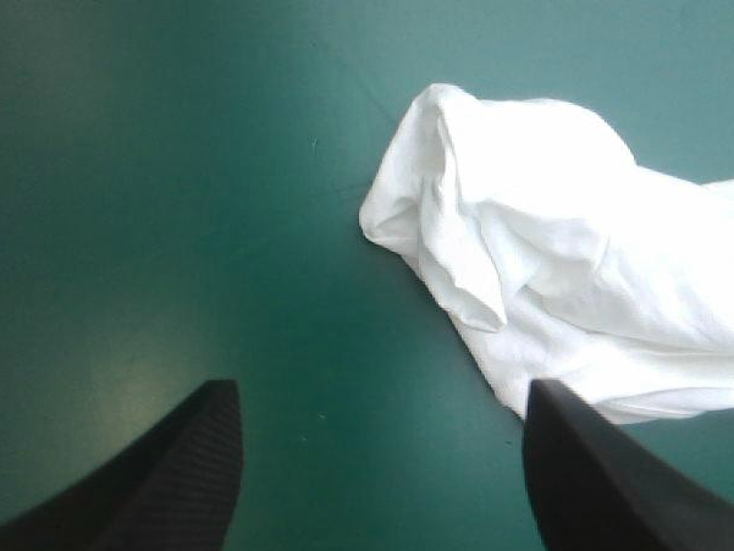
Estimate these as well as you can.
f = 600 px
**Question:** Forward distance along the tool axis, fingertips to the white cloth at x=583, y=268 (cm)? Return JSON.
**Answer:** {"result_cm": 14.3}

**Question:** With respect to the gripper, is the white cloth at x=583, y=268 located on the left or on the right? Return JSON.
**Answer:** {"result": "right"}

